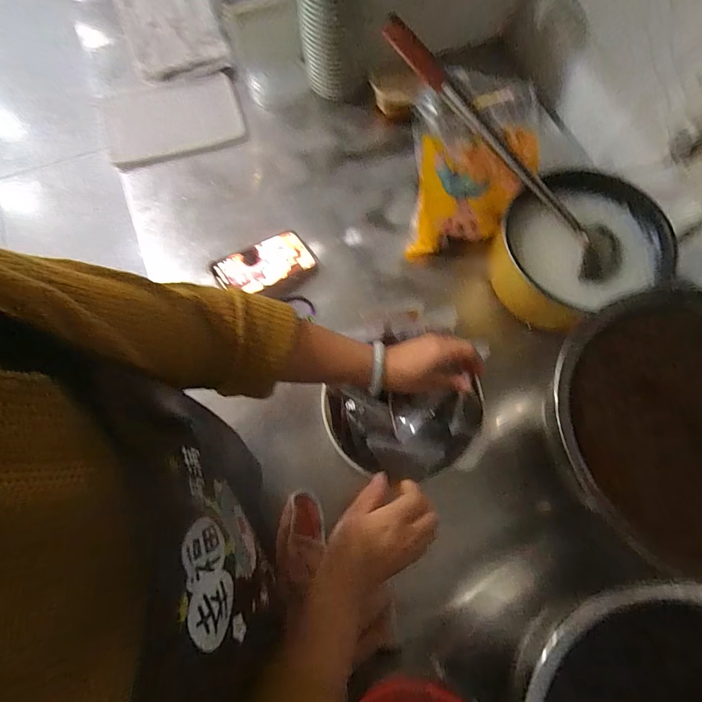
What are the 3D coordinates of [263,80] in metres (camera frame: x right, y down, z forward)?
(-0.166, -0.512, 0.723)

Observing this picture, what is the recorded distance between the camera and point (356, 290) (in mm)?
639

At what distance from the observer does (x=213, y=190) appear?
0.688m

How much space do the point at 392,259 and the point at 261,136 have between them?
0.380 meters

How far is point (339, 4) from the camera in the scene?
0.628 meters

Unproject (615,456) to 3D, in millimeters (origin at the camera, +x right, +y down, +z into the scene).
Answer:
(291, 116, 420)

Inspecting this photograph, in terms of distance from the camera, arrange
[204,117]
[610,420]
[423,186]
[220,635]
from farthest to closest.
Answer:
[204,117] > [423,186] > [610,420] > [220,635]

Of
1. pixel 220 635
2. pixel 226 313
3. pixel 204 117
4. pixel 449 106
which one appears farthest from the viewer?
pixel 204 117

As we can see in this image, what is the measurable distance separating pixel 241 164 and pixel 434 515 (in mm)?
666

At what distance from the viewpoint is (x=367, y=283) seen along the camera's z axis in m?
0.644

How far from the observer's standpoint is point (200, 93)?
0.752 m

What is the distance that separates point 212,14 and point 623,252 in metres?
0.870

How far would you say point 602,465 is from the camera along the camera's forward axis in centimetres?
41.7

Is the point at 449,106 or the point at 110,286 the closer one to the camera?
the point at 110,286

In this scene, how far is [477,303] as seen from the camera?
62.2 centimetres

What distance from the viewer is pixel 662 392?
0.428 metres

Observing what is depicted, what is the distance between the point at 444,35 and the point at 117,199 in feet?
5.040

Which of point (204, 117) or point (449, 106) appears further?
point (204, 117)

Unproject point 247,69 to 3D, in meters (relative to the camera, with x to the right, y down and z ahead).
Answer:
(-0.203, -0.553, 0.751)

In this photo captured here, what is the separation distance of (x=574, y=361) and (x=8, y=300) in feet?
1.620

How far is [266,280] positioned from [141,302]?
0.311m

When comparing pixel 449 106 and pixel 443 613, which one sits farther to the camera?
pixel 443 613

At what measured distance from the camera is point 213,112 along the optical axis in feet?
2.565
